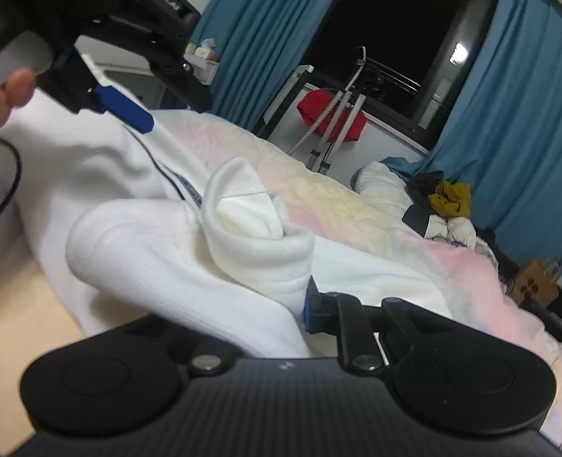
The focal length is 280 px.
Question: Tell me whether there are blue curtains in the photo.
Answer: Yes, there are.

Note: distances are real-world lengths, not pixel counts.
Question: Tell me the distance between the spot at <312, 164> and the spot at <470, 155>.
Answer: That's roughly 3.2 feet.

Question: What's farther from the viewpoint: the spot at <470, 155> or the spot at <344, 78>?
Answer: The spot at <344, 78> lies farther out.

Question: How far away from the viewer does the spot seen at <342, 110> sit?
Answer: 4.8 feet from the camera.

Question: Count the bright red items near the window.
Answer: One.

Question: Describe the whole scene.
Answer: A wide-angle view shows a bed covered with a pastel bedspread, with bunched-up white fabric close to the camera and black gripper parts at the edges. Behind the bed are blue curtains beside a dark window, with a red item near a metal frame. Some piled fabrics, including a mustard-yellow one, lie toward the right.

